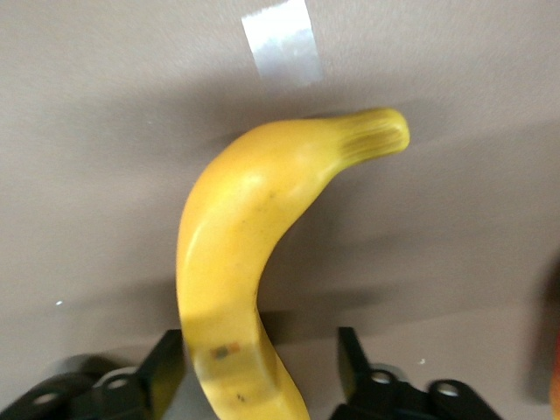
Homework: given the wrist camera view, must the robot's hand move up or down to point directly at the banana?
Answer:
up
